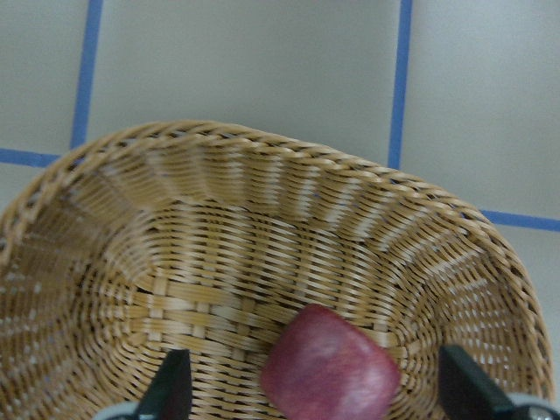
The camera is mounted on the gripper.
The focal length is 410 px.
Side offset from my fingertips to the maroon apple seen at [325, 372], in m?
Around 0.015 metres to the right.
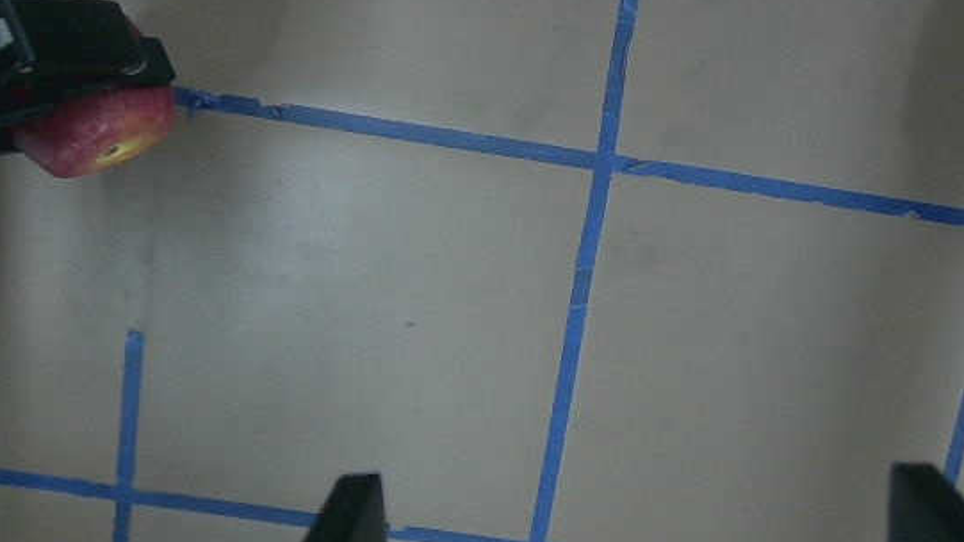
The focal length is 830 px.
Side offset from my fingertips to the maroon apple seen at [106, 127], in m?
Around 0.219 metres to the left.
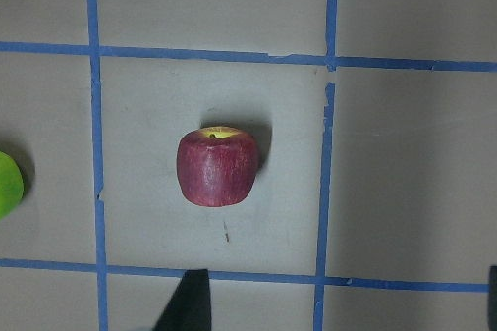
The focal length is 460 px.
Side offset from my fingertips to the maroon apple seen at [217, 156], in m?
Around 0.097 metres to the left.
